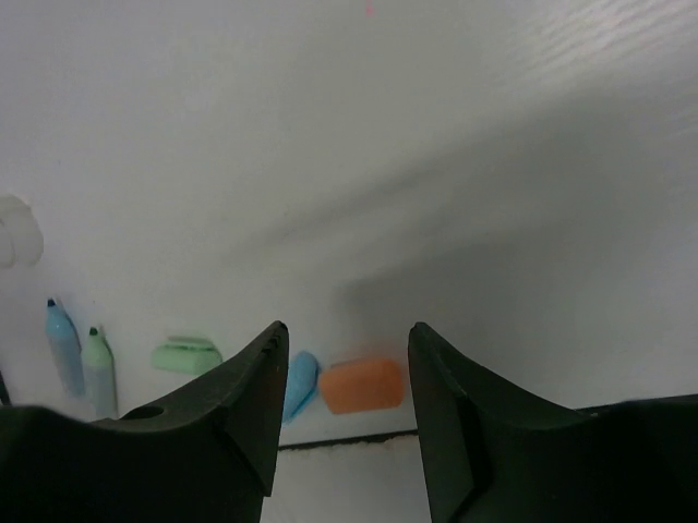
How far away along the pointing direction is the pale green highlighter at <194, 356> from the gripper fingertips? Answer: I'd say 5 cm.
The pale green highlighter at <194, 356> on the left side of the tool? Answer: yes
